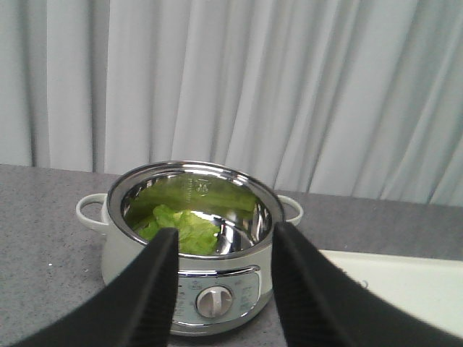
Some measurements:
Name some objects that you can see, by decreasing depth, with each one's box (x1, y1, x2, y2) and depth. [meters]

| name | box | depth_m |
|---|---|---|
| white curtain | [0, 0, 463, 206] | 0.763 |
| green lettuce leaf | [138, 205, 220, 255] | 0.521 |
| silver cooking pot | [76, 161, 303, 335] | 0.385 |

